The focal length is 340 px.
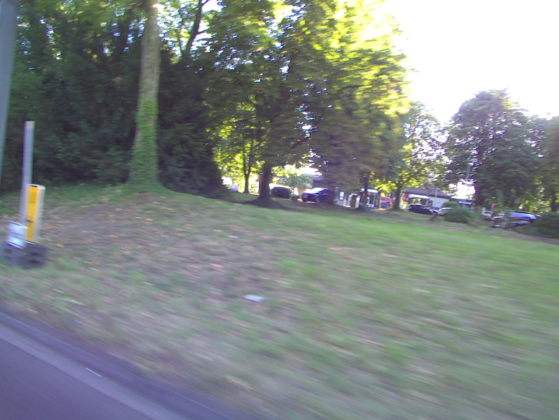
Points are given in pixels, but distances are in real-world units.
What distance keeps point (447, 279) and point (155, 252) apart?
4.97 meters

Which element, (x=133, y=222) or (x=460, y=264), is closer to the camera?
(x=460, y=264)

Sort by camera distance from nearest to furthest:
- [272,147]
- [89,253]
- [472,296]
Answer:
1. [472,296]
2. [89,253]
3. [272,147]

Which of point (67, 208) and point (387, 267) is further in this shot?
point (67, 208)

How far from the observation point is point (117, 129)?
11336 mm

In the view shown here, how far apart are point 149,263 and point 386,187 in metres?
47.0

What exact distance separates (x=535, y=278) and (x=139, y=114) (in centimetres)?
995

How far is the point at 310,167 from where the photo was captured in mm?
13194

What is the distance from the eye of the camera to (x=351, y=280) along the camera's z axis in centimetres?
530

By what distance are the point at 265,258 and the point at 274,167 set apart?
1066cm

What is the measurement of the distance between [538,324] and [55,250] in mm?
7680

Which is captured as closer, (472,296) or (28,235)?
(472,296)

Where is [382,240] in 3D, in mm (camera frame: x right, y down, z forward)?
(2142, 623, 7183)

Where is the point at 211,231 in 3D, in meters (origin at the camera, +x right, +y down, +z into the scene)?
(-1.49, 0.45, 7.46)

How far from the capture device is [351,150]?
13.1 m

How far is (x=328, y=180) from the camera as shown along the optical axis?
507 inches

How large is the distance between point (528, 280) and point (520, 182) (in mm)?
37652

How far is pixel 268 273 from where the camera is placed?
559 cm

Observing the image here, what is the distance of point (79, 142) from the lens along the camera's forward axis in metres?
10.9

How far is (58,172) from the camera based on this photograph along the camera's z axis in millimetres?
12134

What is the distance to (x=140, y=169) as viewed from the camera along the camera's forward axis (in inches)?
398

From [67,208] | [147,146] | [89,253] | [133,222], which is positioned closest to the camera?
[89,253]

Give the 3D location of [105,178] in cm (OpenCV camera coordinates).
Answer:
(-548, -94, 1081)
